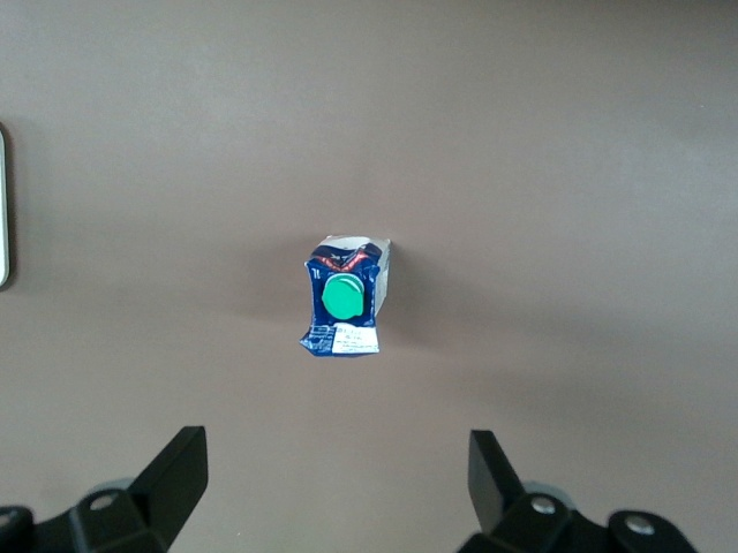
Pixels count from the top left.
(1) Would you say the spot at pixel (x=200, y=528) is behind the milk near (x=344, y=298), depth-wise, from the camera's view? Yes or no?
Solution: yes
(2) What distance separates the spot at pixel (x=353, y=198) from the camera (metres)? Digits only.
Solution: 0.519
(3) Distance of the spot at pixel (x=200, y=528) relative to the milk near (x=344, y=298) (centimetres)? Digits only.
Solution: 50.1
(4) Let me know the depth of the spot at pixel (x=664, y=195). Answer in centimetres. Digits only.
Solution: 49.4
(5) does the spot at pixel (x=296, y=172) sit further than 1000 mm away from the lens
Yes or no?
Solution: no
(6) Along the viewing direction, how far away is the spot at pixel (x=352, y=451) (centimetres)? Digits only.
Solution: 58.2
